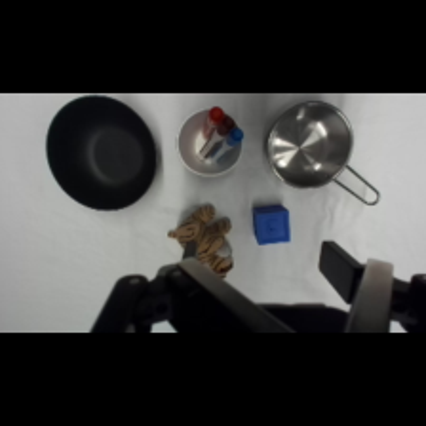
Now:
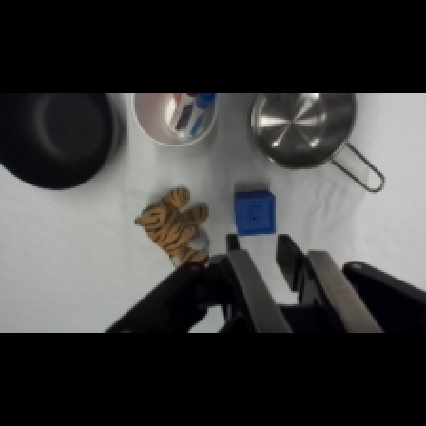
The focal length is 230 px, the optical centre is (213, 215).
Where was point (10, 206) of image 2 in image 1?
[62, 224]
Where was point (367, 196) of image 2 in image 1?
[366, 208]
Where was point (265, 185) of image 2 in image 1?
[278, 201]
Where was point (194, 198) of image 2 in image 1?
[219, 213]
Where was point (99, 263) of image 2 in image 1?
[137, 271]
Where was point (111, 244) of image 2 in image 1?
[147, 254]
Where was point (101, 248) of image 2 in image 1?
[139, 257]
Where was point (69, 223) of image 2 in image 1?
[112, 237]
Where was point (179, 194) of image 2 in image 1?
[207, 211]
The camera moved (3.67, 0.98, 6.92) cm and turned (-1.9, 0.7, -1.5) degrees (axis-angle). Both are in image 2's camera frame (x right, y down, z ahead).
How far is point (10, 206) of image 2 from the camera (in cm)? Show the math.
Same point in image 1: (62, 224)
Lens distortion: small
Corrected for the turn = (62, 224) rotated by (1.9, -0.7, 1.5) degrees = (58, 212)
Shift in x = 58 - 10 = 48 px
Pixels from centre = 58 - 213 = -155 px
Depth = (focal length · move right - pixels from centre · move ahead) / shift = (230 · 3.67 - (-155) · 6.92) / 48 = (844.1 - (-1072.6)) / 48 = 1916.7 / 48 = 39.9 cm
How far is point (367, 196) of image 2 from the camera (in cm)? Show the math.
Same point in image 1: (366, 208)
Lens distortion: small
Corrected for the turn = (366, 208) rotated by (1.9, -0.7, 1.5) degrees = (362, 204)
Shift in y = 204 - 196 = 8 px, too small to triangulate
Estimated depth ≈ 37.6 cm
